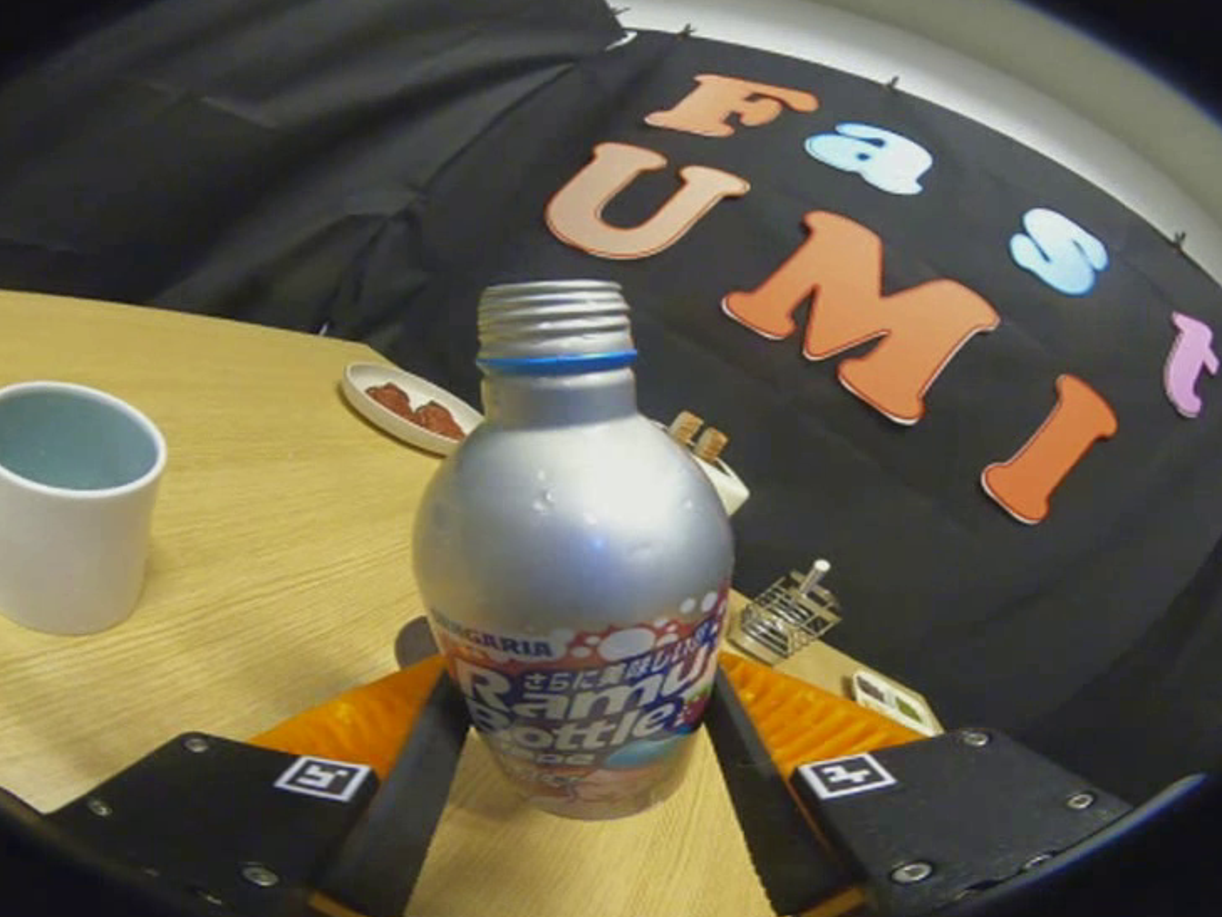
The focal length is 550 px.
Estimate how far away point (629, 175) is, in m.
0.79
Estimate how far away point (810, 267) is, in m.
0.72
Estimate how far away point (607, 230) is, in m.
0.81
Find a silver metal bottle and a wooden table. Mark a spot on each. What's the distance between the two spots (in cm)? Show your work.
Silver metal bottle: at (570, 547), depth ≈ 9.1 cm
Wooden table: at (272, 547), depth ≈ 27.4 cm
Difference in the image plane ≈ 17.3 cm
Depth difference = 27.4 - 9.1 = 18.3 cm
Distance = √(difference in the image plane² + depth difference²) = √(17.3² + 18.3²) = 25.2 cm
